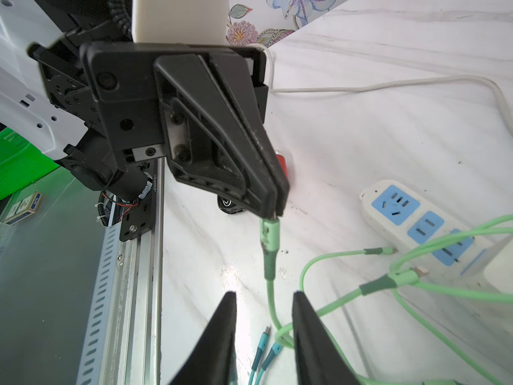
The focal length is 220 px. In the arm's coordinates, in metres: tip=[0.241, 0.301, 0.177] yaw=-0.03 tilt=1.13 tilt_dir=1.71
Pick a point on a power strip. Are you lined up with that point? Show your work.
Power strip: at (399, 214)
Spot straight below the gripper: (318, 335)
Error right in the picture ≈ 0.101 m
Error up in the picture ≈ 0.095 m
Picture right, in the arm's axes = (cos(yaw), sin(yaw)) = (cos(-0.03), sin(-0.03)) = (1.000, -0.030)
Picture up, in the arm's axes = (-sin(yaw), cos(yaw)) = (0.030, 1.000)
Move = error right × picture right + error up × picture up = 0.101 × (1.000, -0.030) + 0.095 × (0.030, 1.000) = (0.104, 0.092) m
New position = tip + move = (0.241, 0.301) + (0.104, 0.092) = (0.345, 0.393) m
Distance to move = √(0.104² + 0.092²) = 0.139 m
Lined up (within 0.02 m)? 0.139 ≥ 0.02, so no
